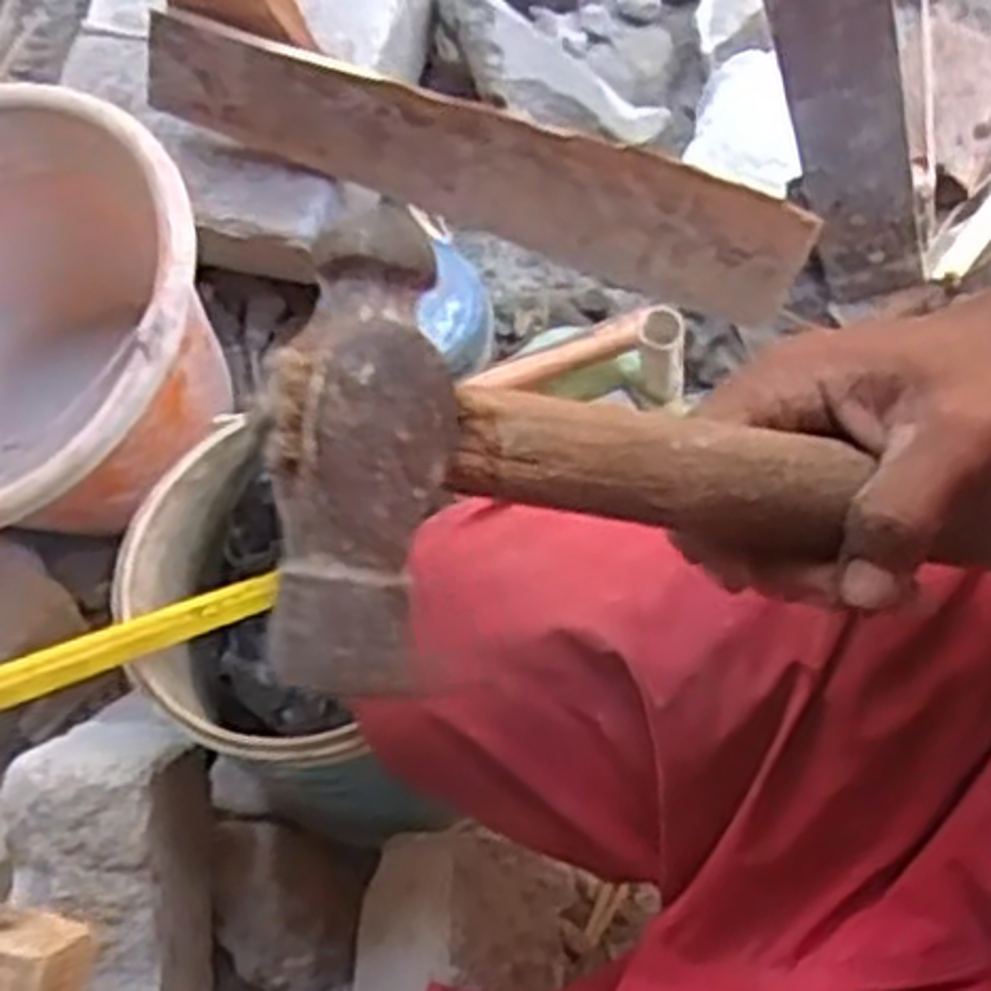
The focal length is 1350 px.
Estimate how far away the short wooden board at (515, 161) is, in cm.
78.7
